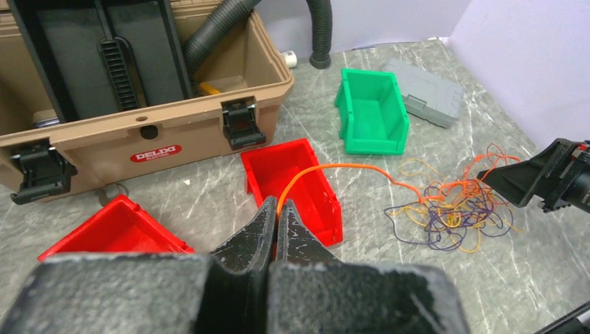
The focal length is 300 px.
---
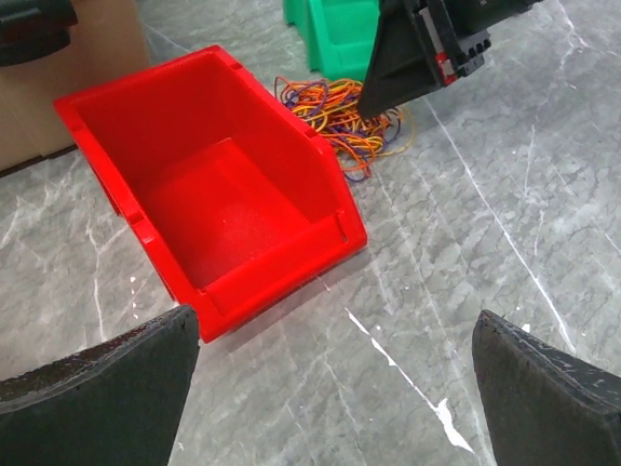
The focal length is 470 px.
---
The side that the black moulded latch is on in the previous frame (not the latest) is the left.
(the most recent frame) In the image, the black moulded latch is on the left.
